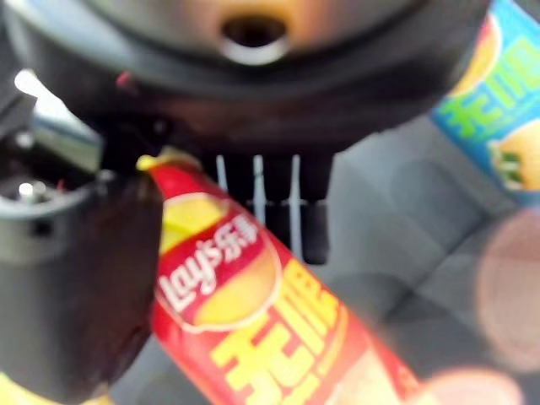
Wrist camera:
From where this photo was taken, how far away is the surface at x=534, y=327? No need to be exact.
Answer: About 12 centimetres.
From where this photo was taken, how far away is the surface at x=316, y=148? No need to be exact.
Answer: About 7 centimetres.
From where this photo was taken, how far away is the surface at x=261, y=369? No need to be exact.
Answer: About 8 centimetres.
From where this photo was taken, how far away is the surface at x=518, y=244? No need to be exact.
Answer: About 17 centimetres.
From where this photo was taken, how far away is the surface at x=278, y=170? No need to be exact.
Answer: About 12 centimetres.
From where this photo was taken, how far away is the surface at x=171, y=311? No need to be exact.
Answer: About 8 centimetres.
